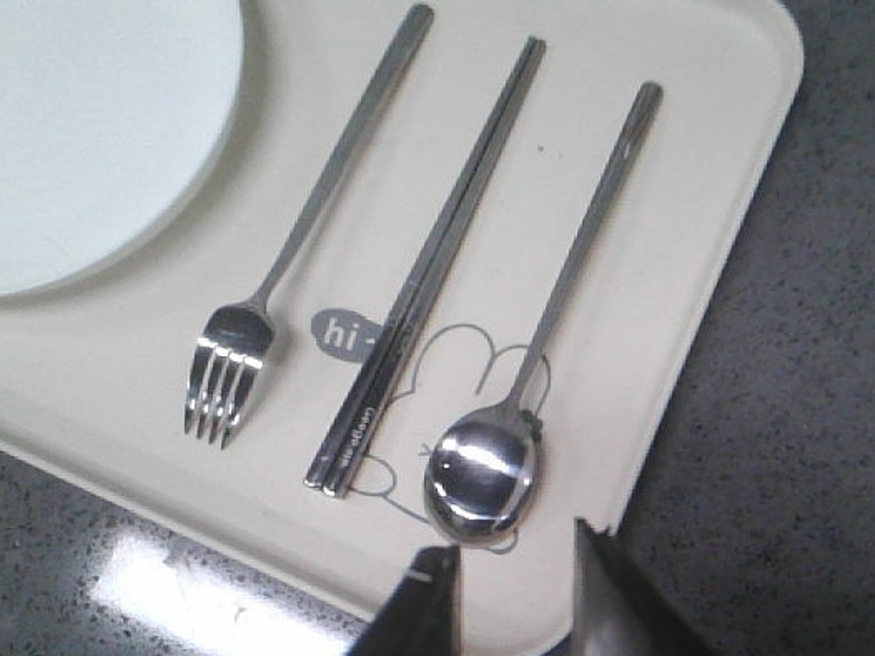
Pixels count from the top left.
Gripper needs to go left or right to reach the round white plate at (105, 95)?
left
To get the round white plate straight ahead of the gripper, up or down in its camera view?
up
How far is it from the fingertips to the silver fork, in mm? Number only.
197
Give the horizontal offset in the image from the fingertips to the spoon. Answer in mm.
left 12
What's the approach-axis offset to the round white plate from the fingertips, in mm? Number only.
243
